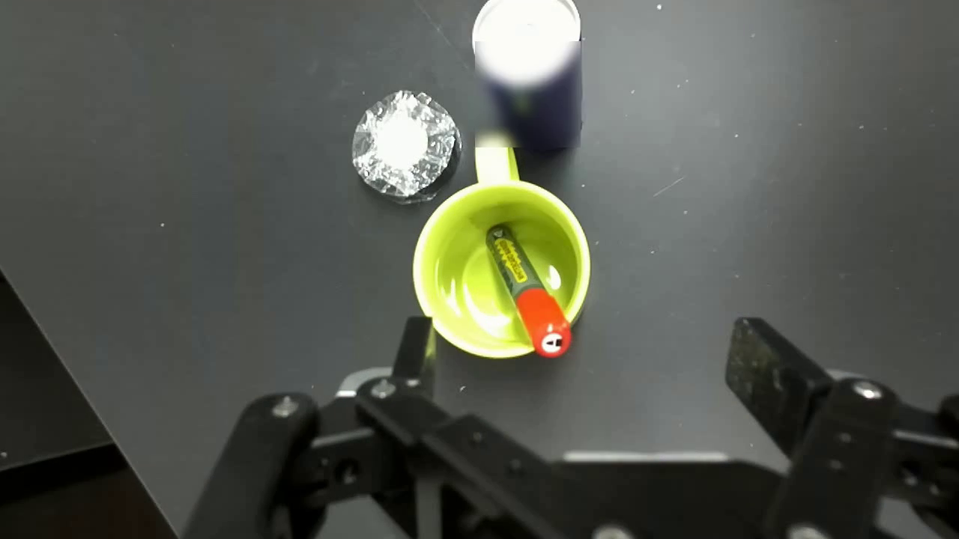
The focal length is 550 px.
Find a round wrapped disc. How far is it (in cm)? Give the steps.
Position in the image: (404, 147)
Edge pixels: (375, 189), (433, 100)
Apparent size = sqrt((433 - 375)**2 + (189 - 100)**2) = 106 px
Physical size ~ 7.1 cm
Distance from the camera = focal length * physical size / apparent size = 550 * 7.1 / 106 = 36.8 cm
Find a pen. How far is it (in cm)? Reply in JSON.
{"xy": [528, 291], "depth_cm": 28.1}
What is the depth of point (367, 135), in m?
0.372
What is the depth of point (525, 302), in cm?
27.4
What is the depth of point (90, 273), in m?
0.425
